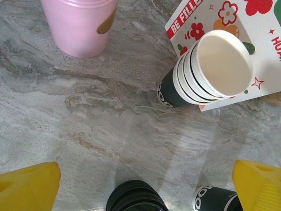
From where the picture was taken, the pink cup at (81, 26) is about 23cm away.
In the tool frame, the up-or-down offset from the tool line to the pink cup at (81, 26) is 7cm up.
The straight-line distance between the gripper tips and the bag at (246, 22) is 25cm.
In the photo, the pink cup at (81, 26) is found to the left of the gripper.
